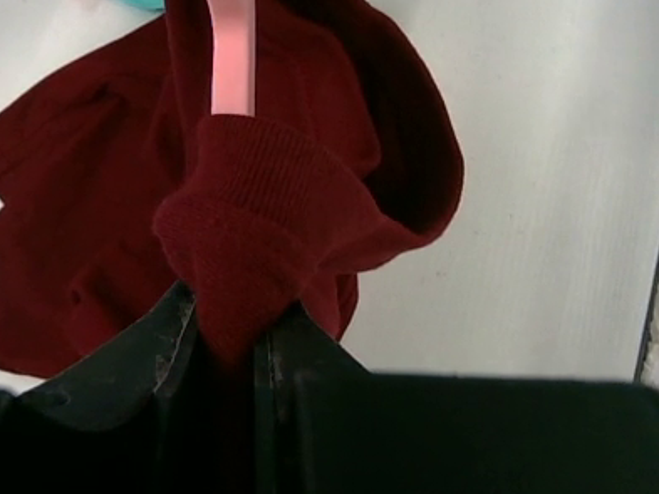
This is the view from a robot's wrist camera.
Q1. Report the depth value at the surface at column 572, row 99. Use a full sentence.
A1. From the viewpoint of this photo, the surface at column 572, row 99 is 0.442 meters away.

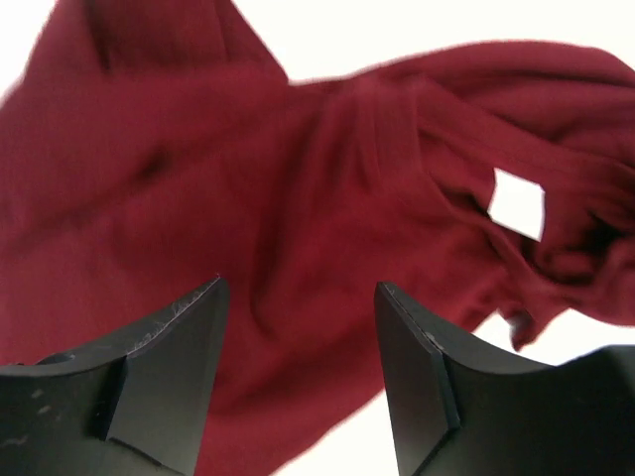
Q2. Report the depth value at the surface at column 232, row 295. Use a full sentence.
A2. From the viewpoint of this photo, the surface at column 232, row 295 is 0.195 meters away.

